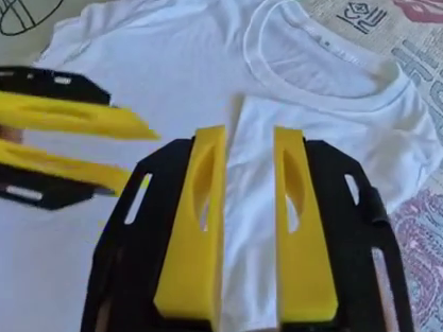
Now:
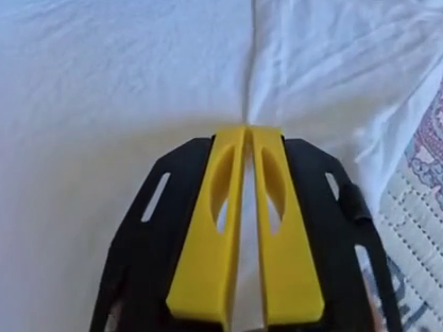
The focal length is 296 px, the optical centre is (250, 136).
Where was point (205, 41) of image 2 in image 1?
hidden
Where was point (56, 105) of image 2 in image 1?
hidden
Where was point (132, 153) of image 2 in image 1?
out of view
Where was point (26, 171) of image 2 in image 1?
out of view
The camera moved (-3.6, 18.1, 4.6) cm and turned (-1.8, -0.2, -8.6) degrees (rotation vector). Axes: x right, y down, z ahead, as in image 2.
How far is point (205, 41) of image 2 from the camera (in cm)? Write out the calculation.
Same point in image 1: hidden, so can't triangulate
Estimated depth: about 23.3 cm
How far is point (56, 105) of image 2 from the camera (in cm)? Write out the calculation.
Same point in image 1: hidden, so can't triangulate
Estimated depth: about 20.0 cm
